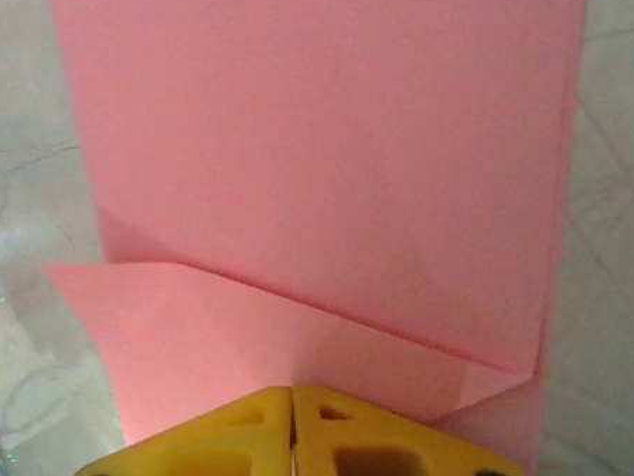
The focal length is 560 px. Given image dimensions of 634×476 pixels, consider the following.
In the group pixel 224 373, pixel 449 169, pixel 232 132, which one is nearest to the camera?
pixel 449 169

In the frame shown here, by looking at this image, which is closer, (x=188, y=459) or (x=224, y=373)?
(x=188, y=459)

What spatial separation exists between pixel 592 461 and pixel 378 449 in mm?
24

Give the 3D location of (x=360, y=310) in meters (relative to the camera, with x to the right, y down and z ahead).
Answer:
(0.006, 0.010, 0.080)

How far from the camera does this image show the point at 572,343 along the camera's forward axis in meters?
0.061

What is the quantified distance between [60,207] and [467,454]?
0.119 meters

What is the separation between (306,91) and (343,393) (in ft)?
0.151

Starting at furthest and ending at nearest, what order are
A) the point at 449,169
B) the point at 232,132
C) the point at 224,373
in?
the point at 224,373, the point at 232,132, the point at 449,169

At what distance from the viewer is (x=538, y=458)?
6.9 cm

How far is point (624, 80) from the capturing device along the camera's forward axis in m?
0.049

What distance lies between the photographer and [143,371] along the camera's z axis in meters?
0.138

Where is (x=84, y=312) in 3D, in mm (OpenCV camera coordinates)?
(-66, 21, 154)

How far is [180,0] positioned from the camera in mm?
83

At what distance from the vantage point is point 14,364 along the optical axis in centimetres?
23.6

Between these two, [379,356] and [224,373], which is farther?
[224,373]

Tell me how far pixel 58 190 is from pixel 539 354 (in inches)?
4.82

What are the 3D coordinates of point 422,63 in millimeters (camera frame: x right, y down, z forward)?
(12, -19, 61)

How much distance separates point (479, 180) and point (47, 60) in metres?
0.104

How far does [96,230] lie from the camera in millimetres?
131

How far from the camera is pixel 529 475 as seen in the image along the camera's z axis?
7.1 cm

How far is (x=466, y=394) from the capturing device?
0.240 ft

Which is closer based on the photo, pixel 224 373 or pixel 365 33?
pixel 365 33
